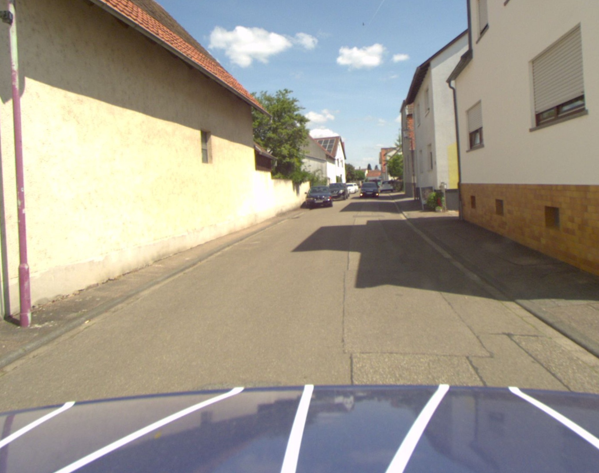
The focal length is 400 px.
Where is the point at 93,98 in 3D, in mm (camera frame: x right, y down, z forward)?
(-3614, -2428, 6833)

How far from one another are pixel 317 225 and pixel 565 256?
1005 cm

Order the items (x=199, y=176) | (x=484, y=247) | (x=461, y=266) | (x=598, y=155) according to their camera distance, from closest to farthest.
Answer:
(x=598, y=155)
(x=461, y=266)
(x=484, y=247)
(x=199, y=176)

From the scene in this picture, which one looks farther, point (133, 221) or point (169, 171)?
point (169, 171)

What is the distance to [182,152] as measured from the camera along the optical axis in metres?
10.1

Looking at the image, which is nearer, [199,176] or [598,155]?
[598,155]

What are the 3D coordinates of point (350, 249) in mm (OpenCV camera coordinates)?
(1222, 285, 9625)

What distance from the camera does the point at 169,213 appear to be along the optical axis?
31.1 feet

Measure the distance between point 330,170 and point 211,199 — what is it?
33.9 meters

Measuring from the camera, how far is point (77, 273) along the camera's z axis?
660 centimetres

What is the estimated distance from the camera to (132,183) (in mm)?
8024

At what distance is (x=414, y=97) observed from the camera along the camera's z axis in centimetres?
2395

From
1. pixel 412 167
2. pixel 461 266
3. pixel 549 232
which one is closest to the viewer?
pixel 549 232

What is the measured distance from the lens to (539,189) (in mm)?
7232

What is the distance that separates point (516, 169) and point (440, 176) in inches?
406

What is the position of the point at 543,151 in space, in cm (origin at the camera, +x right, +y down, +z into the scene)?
(437, -153, 690)

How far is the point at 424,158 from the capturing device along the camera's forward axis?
23.6 metres

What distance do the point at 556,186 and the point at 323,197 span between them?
19.1 m

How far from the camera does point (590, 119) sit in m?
5.28

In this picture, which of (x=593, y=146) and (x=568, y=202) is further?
(x=568, y=202)

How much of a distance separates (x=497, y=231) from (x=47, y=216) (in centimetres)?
961

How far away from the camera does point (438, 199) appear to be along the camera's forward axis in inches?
709

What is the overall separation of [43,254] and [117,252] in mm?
1675
